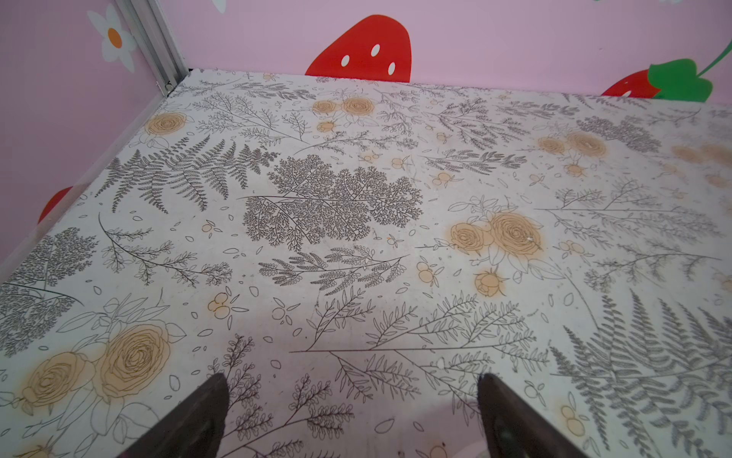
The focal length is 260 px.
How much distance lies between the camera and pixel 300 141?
0.897 feet

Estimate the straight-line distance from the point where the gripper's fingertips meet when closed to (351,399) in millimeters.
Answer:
60

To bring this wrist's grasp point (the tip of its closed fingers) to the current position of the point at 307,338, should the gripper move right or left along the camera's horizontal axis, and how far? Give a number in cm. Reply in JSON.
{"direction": "left", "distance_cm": 3.0}

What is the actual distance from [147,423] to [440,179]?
0.870 ft

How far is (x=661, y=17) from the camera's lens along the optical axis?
12.46 inches

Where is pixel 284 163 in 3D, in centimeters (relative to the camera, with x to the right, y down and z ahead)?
(-7.1, -7.1, 25.3)

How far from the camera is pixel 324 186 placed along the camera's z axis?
237 mm

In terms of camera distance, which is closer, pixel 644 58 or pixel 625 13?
pixel 625 13

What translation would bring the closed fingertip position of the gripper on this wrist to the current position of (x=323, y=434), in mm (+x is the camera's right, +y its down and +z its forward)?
(-16, 45, 41)

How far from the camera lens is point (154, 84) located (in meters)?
0.367

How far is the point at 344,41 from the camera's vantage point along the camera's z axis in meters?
0.354

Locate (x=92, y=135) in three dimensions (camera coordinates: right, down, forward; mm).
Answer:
(-295, -110, 288)

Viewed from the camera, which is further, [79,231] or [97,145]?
[97,145]

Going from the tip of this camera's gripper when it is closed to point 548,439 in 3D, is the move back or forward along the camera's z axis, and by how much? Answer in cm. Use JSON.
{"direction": "back", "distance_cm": 3.1}

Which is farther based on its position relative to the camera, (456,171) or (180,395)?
(456,171)

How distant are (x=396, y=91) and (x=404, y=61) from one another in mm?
68

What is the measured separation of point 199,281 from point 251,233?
0.049 m

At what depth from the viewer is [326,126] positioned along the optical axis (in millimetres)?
290

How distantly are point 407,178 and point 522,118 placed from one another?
186mm

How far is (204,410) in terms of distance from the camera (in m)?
0.081

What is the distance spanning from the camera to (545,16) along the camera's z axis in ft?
1.055

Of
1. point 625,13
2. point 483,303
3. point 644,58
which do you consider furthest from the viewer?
point 644,58

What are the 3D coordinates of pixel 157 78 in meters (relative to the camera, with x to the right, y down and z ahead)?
(-0.285, -0.217, 0.367)

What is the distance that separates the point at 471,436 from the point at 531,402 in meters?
0.042

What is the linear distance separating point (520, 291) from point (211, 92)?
15.41 inches

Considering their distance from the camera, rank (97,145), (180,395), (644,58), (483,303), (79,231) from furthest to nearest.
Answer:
(644,58)
(97,145)
(79,231)
(483,303)
(180,395)

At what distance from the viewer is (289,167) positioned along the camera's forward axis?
0.250 metres
